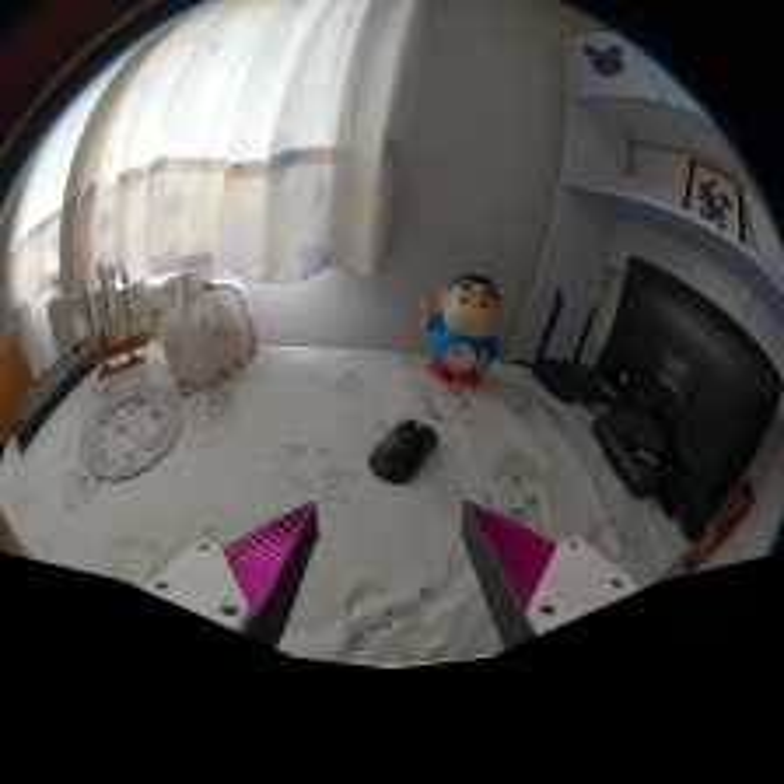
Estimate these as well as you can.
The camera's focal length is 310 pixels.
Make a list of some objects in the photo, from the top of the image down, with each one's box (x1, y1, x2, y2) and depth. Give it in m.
cartoon boy figurine: [420, 270, 500, 385]; 0.564 m
white ceramic pitcher: [161, 273, 259, 392]; 0.431 m
black computer mouse: [368, 420, 438, 483]; 0.412 m

